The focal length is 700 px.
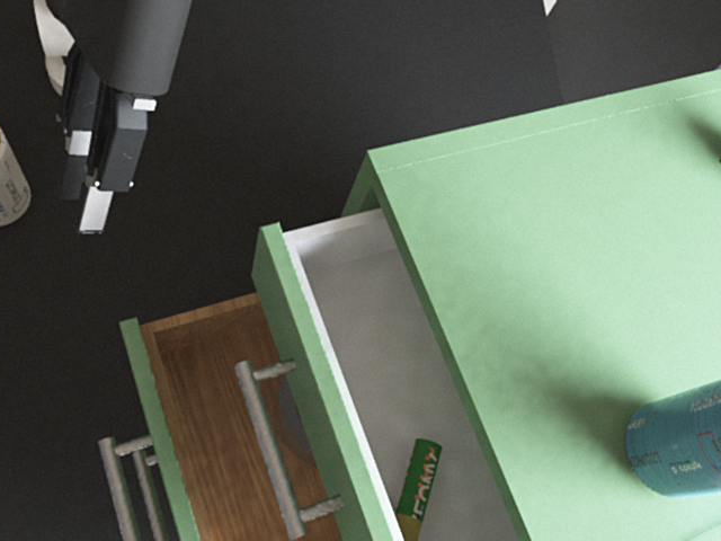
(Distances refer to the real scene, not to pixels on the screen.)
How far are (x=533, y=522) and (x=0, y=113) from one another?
30.68 inches

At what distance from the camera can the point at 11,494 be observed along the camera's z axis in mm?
695

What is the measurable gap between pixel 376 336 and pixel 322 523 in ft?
0.52

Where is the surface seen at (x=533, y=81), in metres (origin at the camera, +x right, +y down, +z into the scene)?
(0.257, -0.280, 1.033)

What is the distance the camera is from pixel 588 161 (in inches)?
18.24

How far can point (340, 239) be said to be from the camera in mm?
460

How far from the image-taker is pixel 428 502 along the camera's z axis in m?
0.46

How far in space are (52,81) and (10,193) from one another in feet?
0.59

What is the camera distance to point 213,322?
20.76 inches

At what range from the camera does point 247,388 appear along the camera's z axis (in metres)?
0.42

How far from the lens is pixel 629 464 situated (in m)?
0.39

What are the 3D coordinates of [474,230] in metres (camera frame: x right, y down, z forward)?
(0.070, -0.024, 0.426)

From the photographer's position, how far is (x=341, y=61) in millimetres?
975

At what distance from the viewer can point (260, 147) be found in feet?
2.95

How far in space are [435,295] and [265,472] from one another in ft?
0.75

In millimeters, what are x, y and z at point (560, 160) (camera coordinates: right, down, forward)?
(132, -72, 459)

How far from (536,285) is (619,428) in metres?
0.09
